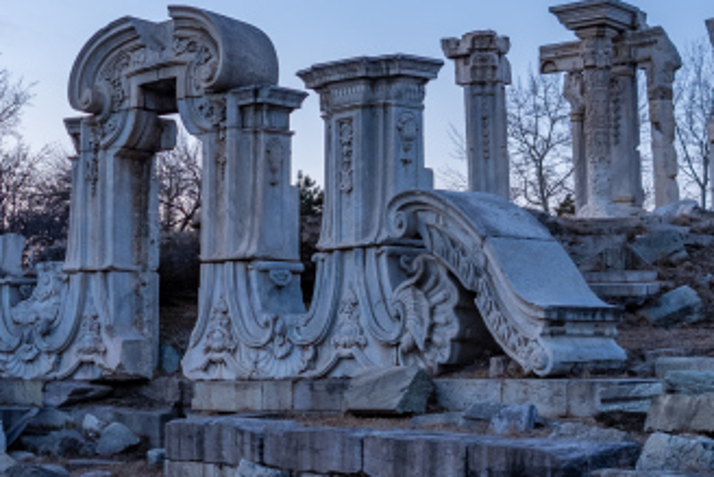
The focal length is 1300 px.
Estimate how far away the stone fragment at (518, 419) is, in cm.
708.2
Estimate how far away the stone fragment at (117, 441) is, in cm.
1050.8
